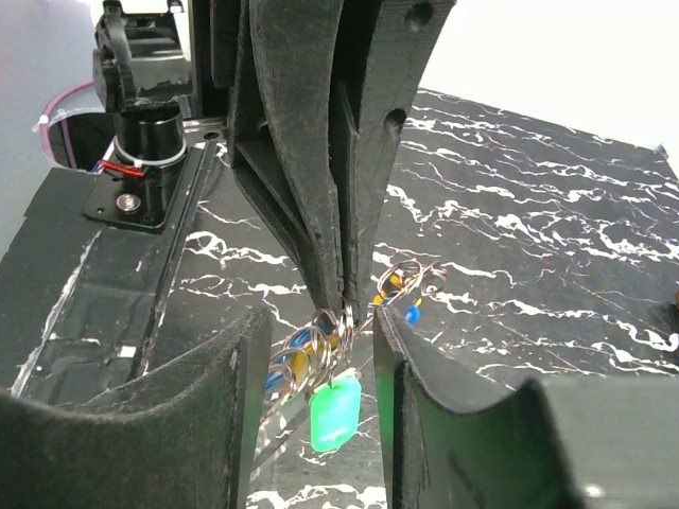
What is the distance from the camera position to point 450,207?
1.774 feet

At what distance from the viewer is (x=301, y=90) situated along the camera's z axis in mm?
125

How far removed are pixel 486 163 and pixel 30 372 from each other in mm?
548

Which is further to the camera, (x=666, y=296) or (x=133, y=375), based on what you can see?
(x=666, y=296)

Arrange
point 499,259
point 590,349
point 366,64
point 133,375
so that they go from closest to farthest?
point 366,64
point 133,375
point 590,349
point 499,259

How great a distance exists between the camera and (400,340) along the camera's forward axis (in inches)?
4.18

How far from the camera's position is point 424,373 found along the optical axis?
0.085 m

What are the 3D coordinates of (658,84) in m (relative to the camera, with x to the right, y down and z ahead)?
(0.509, -0.272, 0.724)

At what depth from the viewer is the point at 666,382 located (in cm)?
3.4

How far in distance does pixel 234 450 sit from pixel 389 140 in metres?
0.100

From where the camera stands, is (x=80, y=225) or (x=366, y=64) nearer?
(x=366, y=64)

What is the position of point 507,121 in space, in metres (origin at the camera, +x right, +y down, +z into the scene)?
(0.258, -0.204, 0.703)

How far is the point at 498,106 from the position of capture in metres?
0.744

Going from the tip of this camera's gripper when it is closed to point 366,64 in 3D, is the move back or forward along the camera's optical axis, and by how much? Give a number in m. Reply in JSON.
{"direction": "back", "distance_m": 0.023}

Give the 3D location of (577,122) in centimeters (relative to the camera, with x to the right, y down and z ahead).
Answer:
(40.5, -22.5, 77.5)

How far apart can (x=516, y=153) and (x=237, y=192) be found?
40.8 centimetres

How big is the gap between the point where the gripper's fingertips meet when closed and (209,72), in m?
0.090

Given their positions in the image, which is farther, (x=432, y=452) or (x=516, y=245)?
(x=516, y=245)

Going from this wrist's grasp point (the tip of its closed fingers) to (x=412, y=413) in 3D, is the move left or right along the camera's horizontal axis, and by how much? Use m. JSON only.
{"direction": "right", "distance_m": 0.018}

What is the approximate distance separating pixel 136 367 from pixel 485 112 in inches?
23.62

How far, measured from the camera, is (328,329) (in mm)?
172

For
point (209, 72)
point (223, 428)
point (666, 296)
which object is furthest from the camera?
point (666, 296)

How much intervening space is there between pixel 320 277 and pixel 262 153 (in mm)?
51

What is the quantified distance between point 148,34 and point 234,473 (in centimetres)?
35.5

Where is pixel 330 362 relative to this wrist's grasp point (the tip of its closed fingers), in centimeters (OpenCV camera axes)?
(0.3, 2.1, 2.3)

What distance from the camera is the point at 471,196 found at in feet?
1.851

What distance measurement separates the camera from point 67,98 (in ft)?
1.612
